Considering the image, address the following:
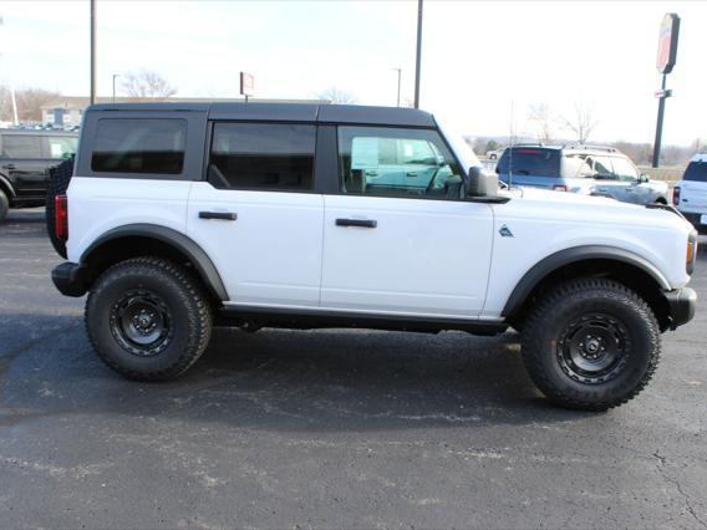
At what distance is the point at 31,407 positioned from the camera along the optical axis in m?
4.16

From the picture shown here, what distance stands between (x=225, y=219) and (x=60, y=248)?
1547mm

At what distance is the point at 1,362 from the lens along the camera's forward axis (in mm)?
4939

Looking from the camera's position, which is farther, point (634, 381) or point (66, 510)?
point (634, 381)

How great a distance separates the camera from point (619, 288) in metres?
4.21

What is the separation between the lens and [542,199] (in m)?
4.25

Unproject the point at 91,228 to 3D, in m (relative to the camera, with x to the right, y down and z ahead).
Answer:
(-1.83, -0.26, 4.48)

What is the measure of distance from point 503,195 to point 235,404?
2230 mm

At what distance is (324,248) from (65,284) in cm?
190

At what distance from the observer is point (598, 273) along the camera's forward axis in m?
4.34

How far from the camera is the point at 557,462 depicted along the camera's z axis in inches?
141

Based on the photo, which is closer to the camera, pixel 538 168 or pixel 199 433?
pixel 199 433

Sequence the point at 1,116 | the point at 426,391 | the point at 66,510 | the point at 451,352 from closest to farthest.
the point at 66,510 → the point at 426,391 → the point at 451,352 → the point at 1,116

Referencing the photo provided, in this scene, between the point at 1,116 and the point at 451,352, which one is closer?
the point at 451,352

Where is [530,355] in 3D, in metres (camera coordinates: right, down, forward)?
(1.16, 0.59, 4.23)

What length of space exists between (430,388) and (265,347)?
1543 millimetres

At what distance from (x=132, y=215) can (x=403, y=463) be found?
8.04 ft

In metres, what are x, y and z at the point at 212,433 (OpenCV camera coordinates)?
(-0.84, 1.01, 3.84)

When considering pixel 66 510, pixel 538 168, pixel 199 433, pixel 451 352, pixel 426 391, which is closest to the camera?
pixel 66 510

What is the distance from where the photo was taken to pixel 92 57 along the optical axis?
1650 centimetres

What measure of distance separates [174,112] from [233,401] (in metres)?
2.03

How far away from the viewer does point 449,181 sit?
4.26m

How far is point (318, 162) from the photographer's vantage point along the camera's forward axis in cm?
432
